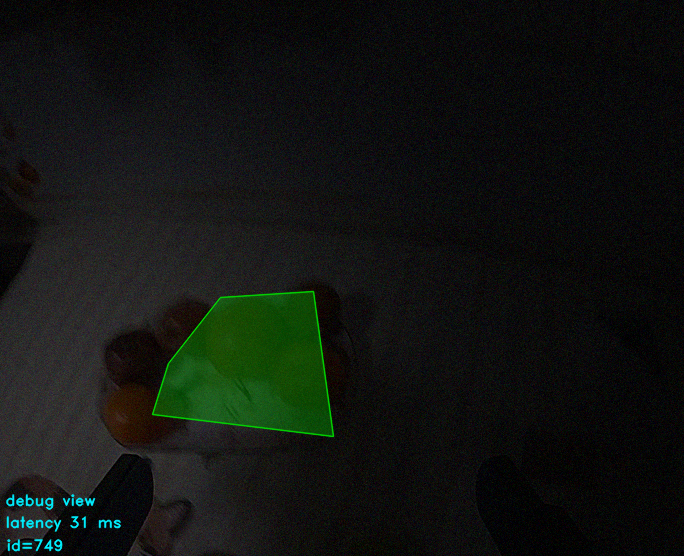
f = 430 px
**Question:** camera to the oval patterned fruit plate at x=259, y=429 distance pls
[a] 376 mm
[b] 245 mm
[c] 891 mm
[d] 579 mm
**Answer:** a

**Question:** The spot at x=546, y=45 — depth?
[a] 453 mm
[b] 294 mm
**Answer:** b

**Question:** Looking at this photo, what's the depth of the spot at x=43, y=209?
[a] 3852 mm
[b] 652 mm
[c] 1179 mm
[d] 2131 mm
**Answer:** b

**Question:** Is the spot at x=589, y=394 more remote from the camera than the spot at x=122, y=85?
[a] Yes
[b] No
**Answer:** b

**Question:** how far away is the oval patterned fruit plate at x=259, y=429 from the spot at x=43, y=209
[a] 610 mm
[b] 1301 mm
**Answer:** a

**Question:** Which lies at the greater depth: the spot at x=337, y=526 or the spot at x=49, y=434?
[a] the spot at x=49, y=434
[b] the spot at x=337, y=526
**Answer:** a

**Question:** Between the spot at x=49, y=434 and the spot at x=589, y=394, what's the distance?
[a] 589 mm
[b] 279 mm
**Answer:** a

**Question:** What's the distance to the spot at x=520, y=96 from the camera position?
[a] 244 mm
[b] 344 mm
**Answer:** b

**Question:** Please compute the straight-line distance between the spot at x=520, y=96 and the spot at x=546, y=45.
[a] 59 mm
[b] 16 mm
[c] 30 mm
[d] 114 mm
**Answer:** a

